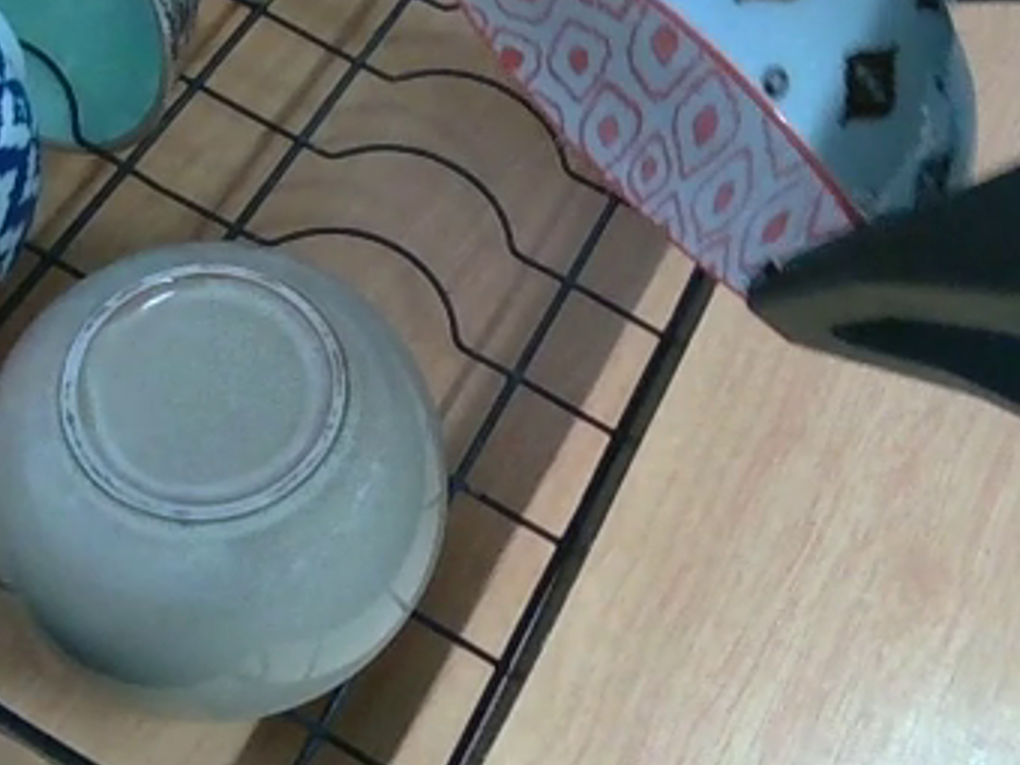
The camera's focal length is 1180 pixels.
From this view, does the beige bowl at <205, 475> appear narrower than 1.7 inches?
no
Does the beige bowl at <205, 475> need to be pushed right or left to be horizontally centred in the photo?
right
